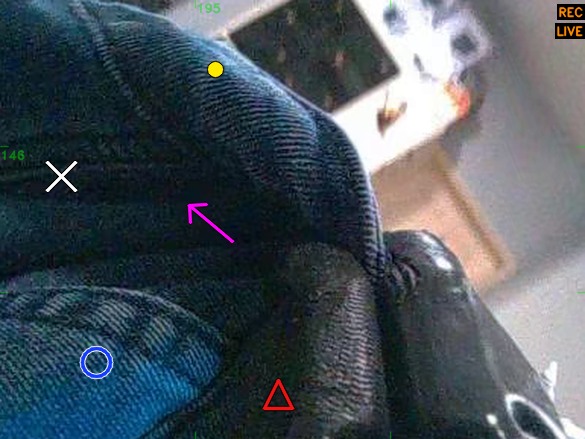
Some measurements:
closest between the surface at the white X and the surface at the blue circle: the surface at the blue circle
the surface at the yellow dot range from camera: 3.6 inches
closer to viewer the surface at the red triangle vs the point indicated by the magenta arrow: the surface at the red triangle
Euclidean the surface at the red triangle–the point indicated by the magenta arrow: 1.7 inches
